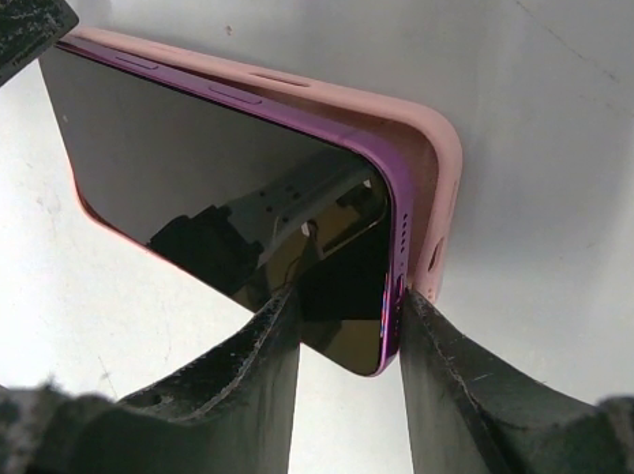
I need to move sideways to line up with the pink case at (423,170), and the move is 1.9 cm right.
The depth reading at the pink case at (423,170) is 13.8 cm.
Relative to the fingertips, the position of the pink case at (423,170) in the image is higher.
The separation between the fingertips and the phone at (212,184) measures 5.3 cm.
